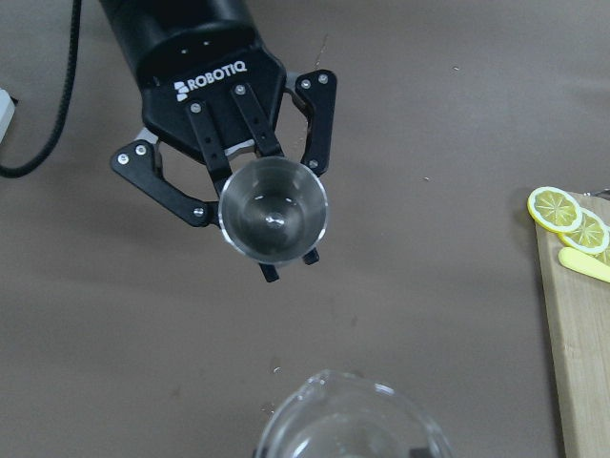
Distance of the point at (286, 337) from the lens?
a) 40.6 cm
b) 70.9 cm
a
The point at (266, 354) is how far from the camera?
a) 27.7 cm
b) 39.7 cm
b
need distance the point at (387, 146) to the point at (266, 354)
a) 47.5 cm
b) 27.6 cm
b
So how far is the point at (113, 187) from the point at (286, 337)?
a) 32.1 cm
b) 22.6 cm
b
What is the depth value of the point at (158, 441)?
a) 9.0 cm
b) 35.4 cm
c) 17.9 cm
b
How much distance separates the camera from the point at (59, 68)?
a) 48.7 cm
b) 80.6 cm
c) 29.4 cm
a
Depth estimate for the point at (113, 187), please.
a) 43.9 cm
b) 29.0 cm
c) 19.1 cm
a
What distance is the point at (426, 292) from the camera at?
a) 44.9 cm
b) 26.0 cm
a
